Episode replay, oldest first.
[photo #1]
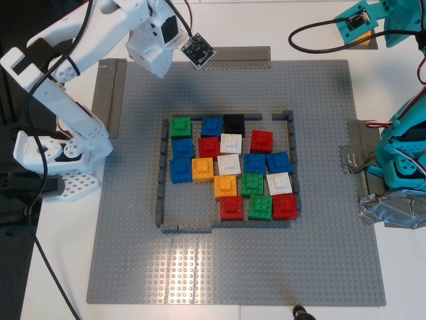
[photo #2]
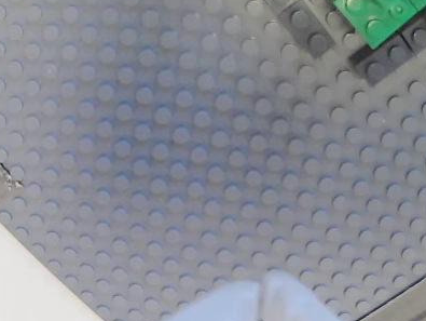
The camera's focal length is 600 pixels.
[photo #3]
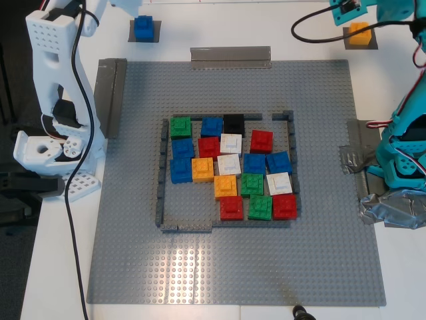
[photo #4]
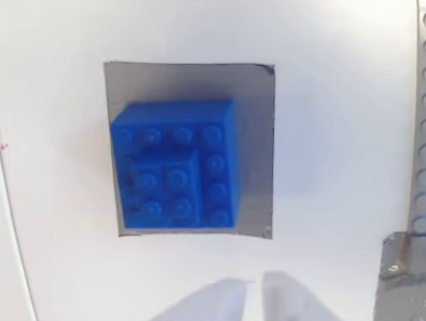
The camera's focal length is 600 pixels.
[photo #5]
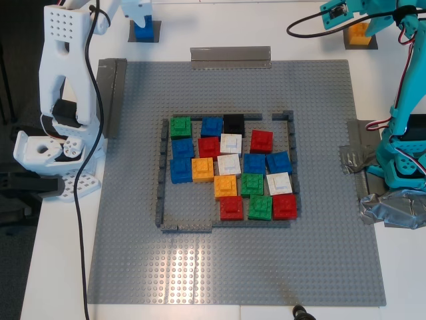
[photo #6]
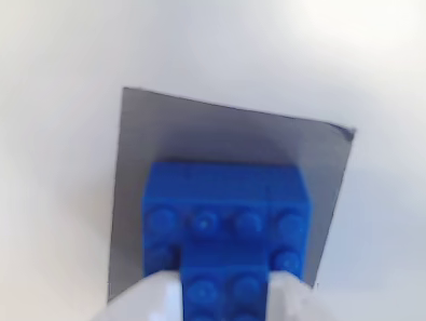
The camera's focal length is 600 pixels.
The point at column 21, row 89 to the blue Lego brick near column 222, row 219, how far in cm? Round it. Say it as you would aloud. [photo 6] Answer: six centimetres
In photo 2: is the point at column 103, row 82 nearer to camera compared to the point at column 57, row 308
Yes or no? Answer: yes
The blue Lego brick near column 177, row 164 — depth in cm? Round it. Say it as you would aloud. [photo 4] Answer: fifteen centimetres
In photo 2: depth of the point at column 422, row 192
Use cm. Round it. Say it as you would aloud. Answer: eighteen centimetres
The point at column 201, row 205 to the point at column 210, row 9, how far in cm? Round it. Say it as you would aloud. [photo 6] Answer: four centimetres
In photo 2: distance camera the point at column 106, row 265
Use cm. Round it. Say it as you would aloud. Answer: twenty centimetres
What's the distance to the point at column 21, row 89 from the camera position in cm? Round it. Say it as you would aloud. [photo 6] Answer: thirteen centimetres
